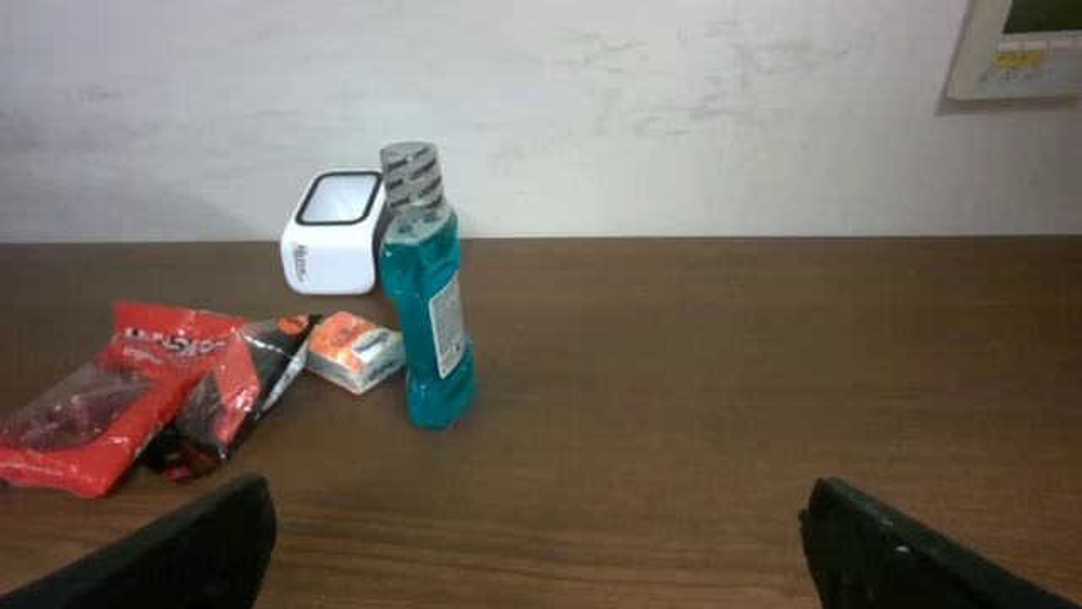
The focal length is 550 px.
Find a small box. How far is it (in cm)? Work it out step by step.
Pixel: (355, 349)
Edges: (339, 385), (371, 321)
Size in the image = √((371 - 339)² + (385 - 321)²) = 72 px
Physical size ≈ 5.4 cm
Depth = focal length × physical size / size in the image = 550 × 5.4 / 72 = 41.2 cm
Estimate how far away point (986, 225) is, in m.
0.588
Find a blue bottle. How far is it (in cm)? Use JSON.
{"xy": [423, 252], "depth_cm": 29.8}
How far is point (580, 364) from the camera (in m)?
0.415
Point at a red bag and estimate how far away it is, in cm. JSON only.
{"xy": [76, 437], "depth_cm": 32.9}
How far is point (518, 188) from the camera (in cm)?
61.6
